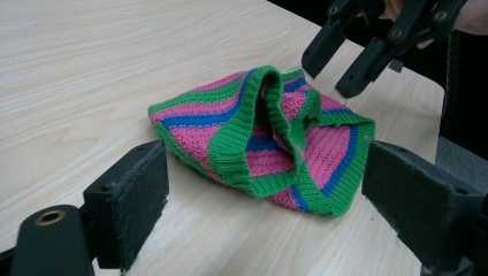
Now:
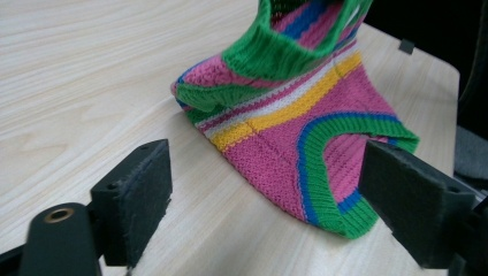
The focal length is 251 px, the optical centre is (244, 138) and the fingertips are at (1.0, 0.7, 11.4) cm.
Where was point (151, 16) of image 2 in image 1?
[167, 34]
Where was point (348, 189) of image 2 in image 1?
[325, 176]
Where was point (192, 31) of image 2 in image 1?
[203, 48]
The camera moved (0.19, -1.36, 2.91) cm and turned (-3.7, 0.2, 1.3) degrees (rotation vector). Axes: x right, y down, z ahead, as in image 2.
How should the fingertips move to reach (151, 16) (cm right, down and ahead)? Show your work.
In image 1: (167, 34)
Lens distortion: small
With the camera's turn undone = (167, 34) rotated by (3.7, -0.2, -1.3) degrees = (161, 16)
Shift in x = 161 - 151 = 10 px
Pixels from centre = 161 - 244 = -83 px
Depth = (focal length × move right - pixels from centre × move ahead) / shift = (251 × 0.19 - (-83) × 2.91) / 10 = (47.69 - (-241.53)) / 10 = 289.22 / 10 = 28.9 cm
Right of the camera = (x - centre x) × depth / focal length = (151 - 244) × 28.9 / 251 = -10.7 cm
Down from the camera = (y - centre y) × depth / focal length = (16 - 138) × 28.9 / 251 = -14.0 cm
From the fingertips = (right, down, depth) - fingertips = (-10.7, -14.0, 28.9) - (1.0, 0.7, 11.4) = (-11.7, -14.7, 17.5) cm
Would the fingertips close on that exact spot? no
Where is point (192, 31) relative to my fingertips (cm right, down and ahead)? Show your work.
In image 1: (203, 48)
Lens distortion: small
With the camera's turn undone = (203, 48) rotated by (3.7, -0.2, -1.3) degrees = (199, 30)
Shift in x = 199 - 192 = 7 px, too small to triangulate
Depth ≈ 28.1 cm
Right of the camera = (x - centre x) × depth / focal length = (192 - 244) × 28.1 / 251 = -5.8 cm
Down from the camera = (y - centre y) × depth / focal length = (31 - 138) × 28.1 / 251 = -12.0 cm
From the fingertips = (right, down, depth) - fingertips = (-5.8, -12.0, 28.1) - (1.0, 0.7, 11.4) = (-6.8, -12.7, 16.7) cm
Would the fingertips close on that exact spot? no
